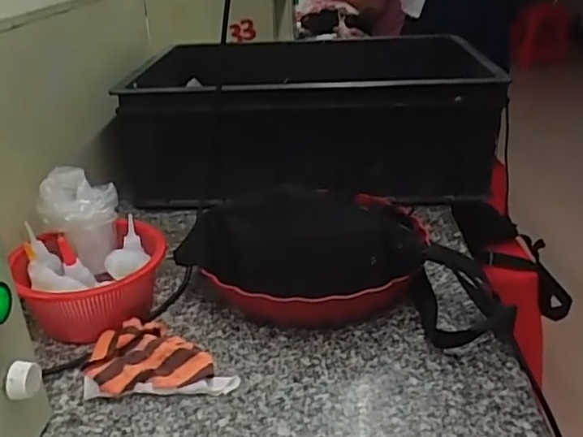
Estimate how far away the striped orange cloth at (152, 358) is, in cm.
52.0
